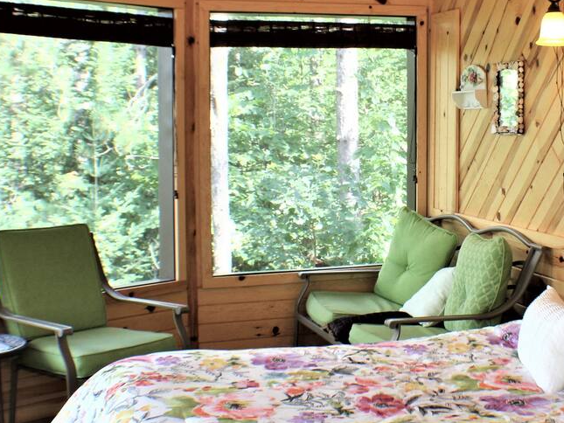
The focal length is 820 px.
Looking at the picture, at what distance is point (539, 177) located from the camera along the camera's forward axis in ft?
13.2

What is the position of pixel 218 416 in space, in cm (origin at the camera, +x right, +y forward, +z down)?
(-18, 258, 61)

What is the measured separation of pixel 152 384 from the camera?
2.86 meters

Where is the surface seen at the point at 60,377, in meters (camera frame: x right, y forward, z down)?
(-1.04, 4.15, 0.78)

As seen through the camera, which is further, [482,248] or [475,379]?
[482,248]

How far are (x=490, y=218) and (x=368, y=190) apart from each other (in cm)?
96

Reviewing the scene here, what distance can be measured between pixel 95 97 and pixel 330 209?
1.58 m

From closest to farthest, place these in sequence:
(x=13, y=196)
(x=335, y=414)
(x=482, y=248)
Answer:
(x=335, y=414)
(x=482, y=248)
(x=13, y=196)

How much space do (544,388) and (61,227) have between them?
2751 mm

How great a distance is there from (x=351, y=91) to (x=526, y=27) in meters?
1.38

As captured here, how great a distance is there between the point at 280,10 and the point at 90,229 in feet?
5.58

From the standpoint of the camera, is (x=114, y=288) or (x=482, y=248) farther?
(x=114, y=288)

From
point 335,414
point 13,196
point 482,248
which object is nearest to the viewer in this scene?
point 335,414

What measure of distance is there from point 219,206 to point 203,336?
0.79 meters

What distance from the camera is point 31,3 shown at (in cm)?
449

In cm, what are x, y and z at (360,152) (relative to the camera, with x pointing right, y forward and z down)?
(51, 521, -38)

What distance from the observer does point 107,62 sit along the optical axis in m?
4.77

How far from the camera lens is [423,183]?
522cm

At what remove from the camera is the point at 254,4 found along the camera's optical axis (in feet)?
16.2

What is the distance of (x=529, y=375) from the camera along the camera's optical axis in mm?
2866

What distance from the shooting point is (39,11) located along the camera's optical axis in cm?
452

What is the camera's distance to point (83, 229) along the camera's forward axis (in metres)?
4.59
